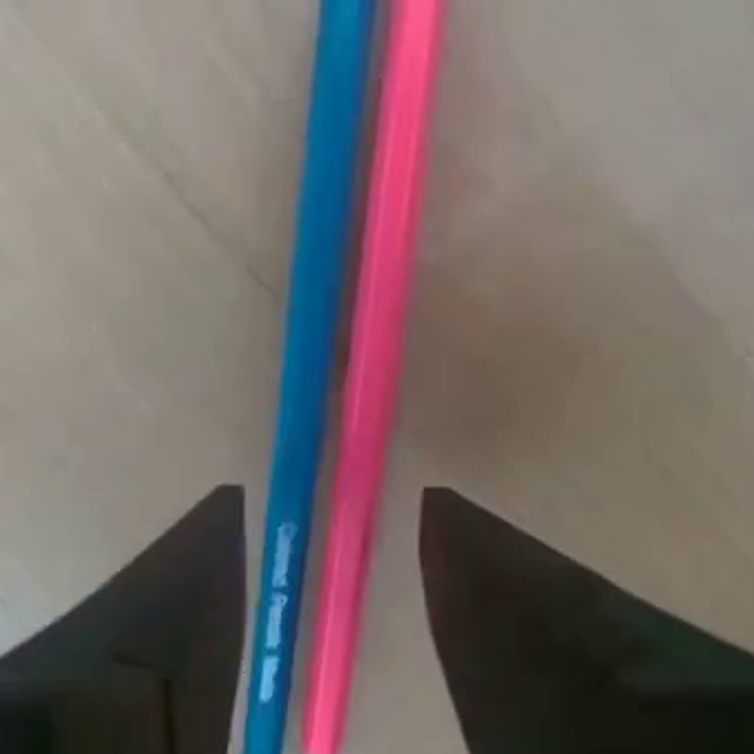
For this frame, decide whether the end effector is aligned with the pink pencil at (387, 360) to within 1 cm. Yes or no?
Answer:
no
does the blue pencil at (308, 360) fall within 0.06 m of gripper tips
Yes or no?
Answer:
yes
